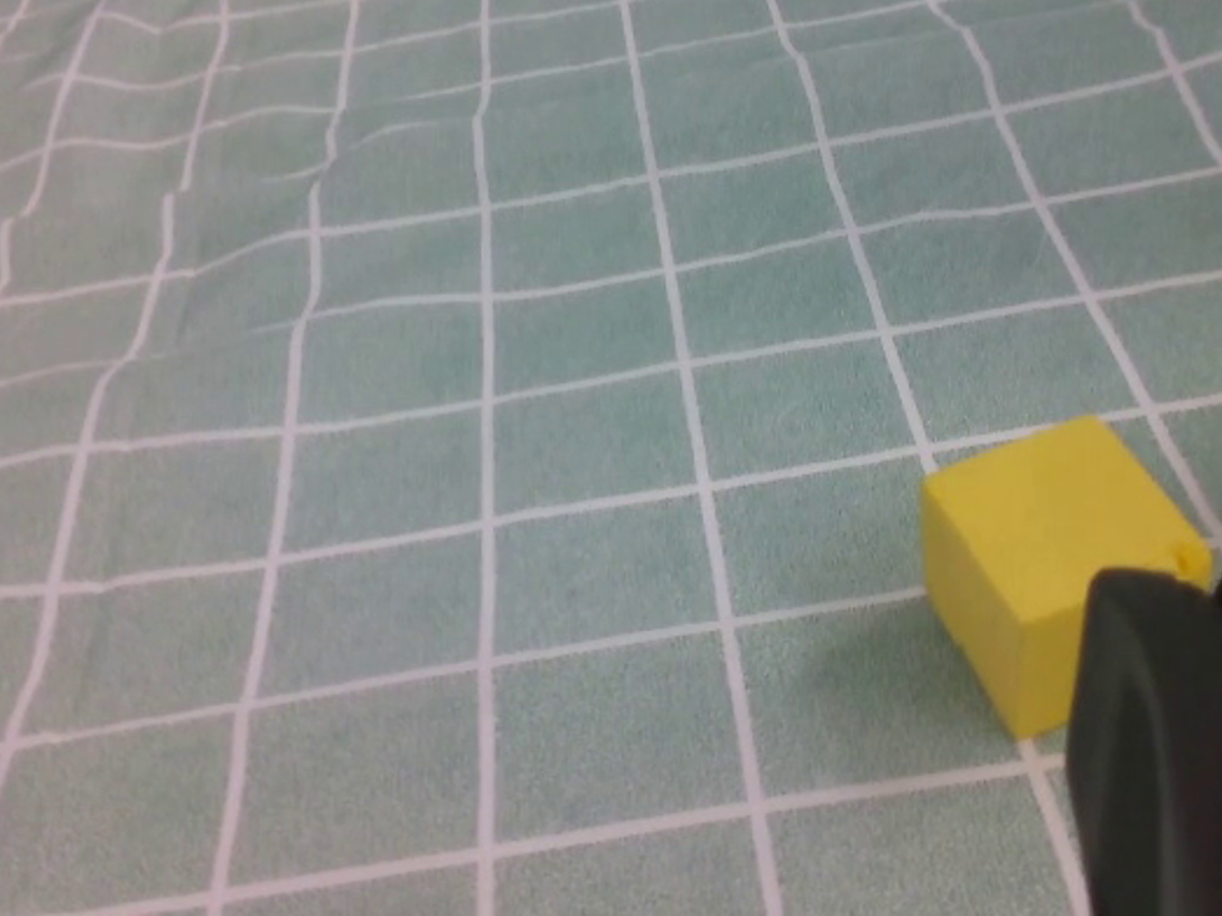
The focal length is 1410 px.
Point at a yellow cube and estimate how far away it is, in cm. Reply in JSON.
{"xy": [1047, 554], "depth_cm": 22.9}
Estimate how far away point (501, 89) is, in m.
0.443
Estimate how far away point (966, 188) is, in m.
0.366
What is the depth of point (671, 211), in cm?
37.9
